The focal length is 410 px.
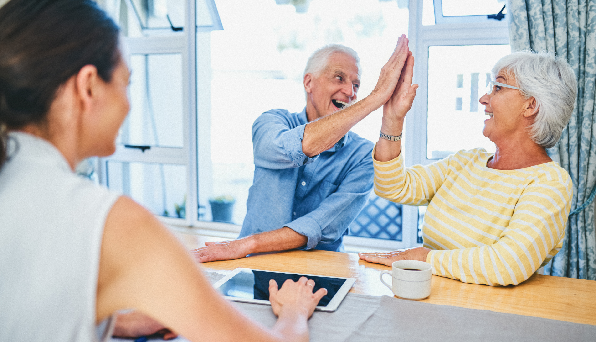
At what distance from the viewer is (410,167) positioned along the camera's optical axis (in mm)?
1590

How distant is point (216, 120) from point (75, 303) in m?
3.10

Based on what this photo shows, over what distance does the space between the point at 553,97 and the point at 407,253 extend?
0.69 metres

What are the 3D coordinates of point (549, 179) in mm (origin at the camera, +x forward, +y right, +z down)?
(1215, 738, 25)

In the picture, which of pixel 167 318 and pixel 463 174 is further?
pixel 463 174

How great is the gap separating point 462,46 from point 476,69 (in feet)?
0.54

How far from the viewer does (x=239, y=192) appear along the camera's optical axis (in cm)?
388

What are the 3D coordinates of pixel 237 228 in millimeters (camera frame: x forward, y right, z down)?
(3154, -461, 438)

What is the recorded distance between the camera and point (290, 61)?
13.8ft

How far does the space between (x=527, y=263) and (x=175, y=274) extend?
0.98 metres

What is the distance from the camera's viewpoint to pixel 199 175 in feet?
10.8

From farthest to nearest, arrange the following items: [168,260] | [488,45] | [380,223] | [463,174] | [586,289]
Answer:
[380,223] > [488,45] > [463,174] > [586,289] > [168,260]

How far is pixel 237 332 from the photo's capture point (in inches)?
21.1

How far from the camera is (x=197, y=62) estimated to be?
3.24 metres

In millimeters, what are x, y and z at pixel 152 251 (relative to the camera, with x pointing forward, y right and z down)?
(464, -163, 90)

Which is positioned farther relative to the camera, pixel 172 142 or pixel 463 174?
pixel 172 142

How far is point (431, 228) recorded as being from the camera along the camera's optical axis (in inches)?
56.5

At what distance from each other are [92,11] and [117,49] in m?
0.05

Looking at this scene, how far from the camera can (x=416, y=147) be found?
2611mm

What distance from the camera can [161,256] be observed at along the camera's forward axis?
468 millimetres

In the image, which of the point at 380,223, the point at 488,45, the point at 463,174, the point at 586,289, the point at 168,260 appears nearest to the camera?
the point at 168,260

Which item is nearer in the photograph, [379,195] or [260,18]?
[379,195]

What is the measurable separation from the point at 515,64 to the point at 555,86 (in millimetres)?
143
